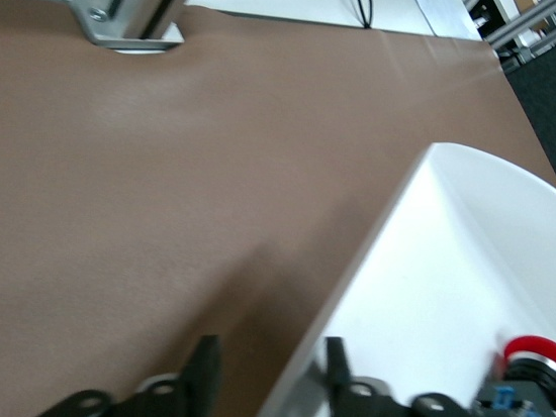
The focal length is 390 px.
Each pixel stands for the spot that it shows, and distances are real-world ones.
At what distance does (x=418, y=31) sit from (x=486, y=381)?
0.78m

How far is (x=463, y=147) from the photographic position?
26.8cm

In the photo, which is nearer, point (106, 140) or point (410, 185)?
point (410, 185)

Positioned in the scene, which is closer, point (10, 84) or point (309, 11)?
point (10, 84)

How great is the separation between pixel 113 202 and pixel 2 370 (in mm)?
114

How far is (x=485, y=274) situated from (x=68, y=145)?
30.1cm

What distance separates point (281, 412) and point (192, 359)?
36 mm

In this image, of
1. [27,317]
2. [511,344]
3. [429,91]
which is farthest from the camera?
[429,91]

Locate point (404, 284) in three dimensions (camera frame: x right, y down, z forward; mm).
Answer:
(73, 44, 220)

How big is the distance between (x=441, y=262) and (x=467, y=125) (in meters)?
0.66

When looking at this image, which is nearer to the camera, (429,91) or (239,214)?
(239,214)

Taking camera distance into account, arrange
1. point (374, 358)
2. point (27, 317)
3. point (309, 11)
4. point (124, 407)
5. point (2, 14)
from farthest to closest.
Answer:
point (309, 11) → point (2, 14) → point (27, 317) → point (374, 358) → point (124, 407)

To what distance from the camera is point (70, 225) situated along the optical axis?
0.806 feet

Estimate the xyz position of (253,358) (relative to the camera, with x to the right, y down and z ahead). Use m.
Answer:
(-0.018, 0.112, 0.288)

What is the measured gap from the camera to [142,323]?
0.25 meters

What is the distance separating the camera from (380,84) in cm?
60.1

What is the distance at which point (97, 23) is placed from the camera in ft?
0.99

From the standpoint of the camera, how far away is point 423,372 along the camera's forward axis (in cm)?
20.2

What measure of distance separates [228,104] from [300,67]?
0.14 metres

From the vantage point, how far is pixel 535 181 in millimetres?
256

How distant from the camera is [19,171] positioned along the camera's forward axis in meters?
0.24

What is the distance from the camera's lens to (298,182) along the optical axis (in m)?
0.40

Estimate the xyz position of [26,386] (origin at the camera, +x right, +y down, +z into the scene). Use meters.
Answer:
(-0.129, 0.092, 0.203)
